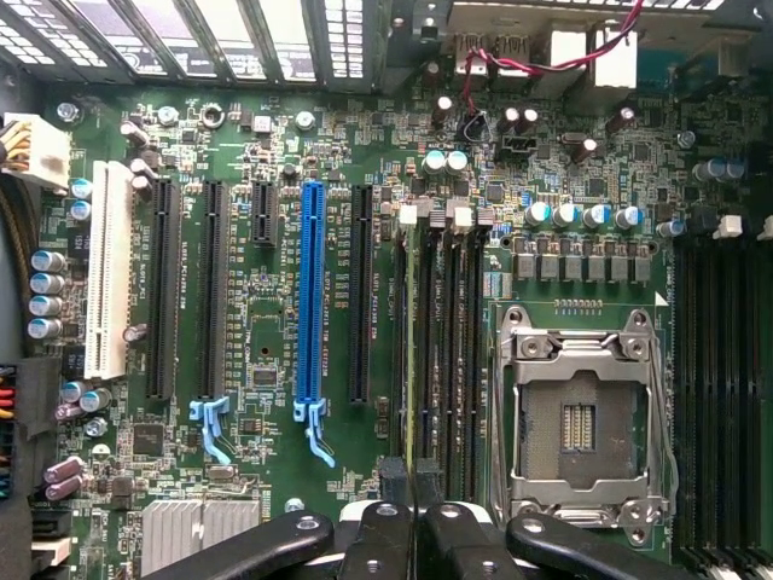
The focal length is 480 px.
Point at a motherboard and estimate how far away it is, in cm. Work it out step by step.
Pixel: (318, 286)
Endpoints: (35, 332), (745, 327)
Apparent span = √((745 - 35)² + (332 - 327)²) = 710 px
Real span ≈ 30.5 cm
Depth = focal length · real span / apparent span = 480 · 30.5 / 710 = 20.6 cm
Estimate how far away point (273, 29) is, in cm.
16.6
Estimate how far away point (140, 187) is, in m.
0.192
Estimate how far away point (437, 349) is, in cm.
20.5
